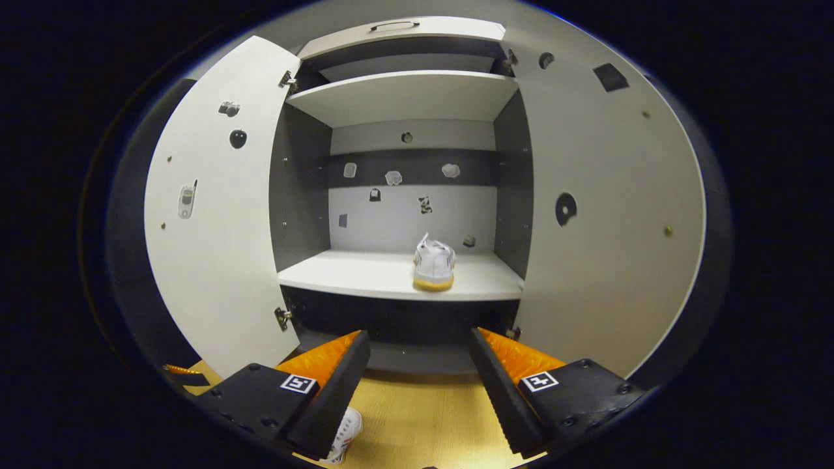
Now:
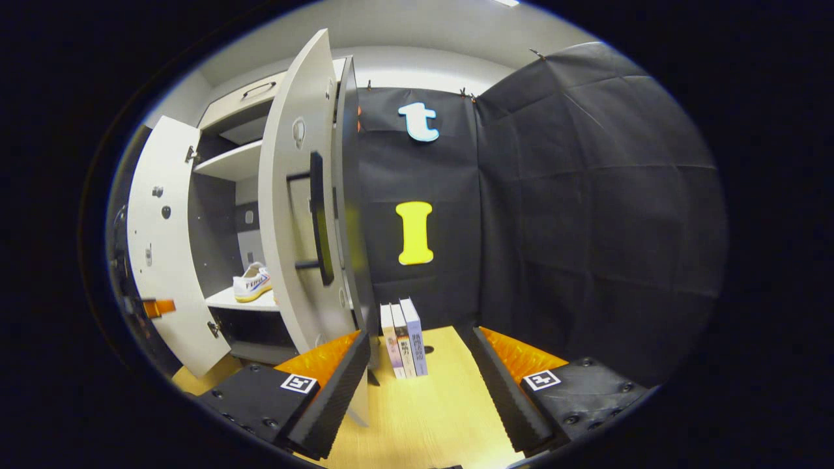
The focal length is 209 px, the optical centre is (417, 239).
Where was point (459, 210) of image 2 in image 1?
hidden
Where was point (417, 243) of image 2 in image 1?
hidden
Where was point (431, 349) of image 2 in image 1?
hidden
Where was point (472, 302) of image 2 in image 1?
hidden
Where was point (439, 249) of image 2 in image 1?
hidden
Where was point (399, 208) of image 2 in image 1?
hidden
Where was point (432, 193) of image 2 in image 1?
hidden
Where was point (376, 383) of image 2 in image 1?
hidden
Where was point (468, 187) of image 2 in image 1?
hidden
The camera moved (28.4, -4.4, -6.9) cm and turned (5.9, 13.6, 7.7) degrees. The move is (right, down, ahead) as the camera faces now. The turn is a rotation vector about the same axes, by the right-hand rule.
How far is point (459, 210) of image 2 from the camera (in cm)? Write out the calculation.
Same point in image 1: hidden, so can't triangulate
Depth ≈ 96.0 cm
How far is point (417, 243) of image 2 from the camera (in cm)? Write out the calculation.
Same point in image 1: hidden, so can't triangulate
Depth ≈ 90.5 cm
